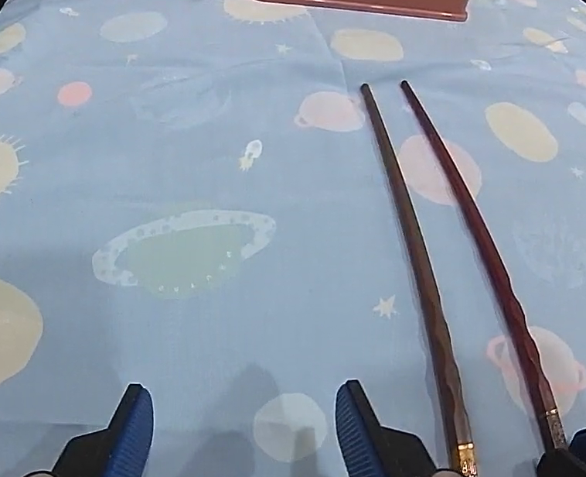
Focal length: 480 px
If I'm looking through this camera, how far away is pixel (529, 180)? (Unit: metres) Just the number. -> 0.241
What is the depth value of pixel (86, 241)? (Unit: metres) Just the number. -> 0.181
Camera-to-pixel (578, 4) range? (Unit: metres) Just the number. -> 0.494
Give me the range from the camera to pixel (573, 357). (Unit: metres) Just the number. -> 0.178
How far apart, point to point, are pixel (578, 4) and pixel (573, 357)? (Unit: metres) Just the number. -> 0.548
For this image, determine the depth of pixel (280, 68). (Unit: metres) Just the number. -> 0.269
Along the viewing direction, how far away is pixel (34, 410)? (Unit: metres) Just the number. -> 0.137
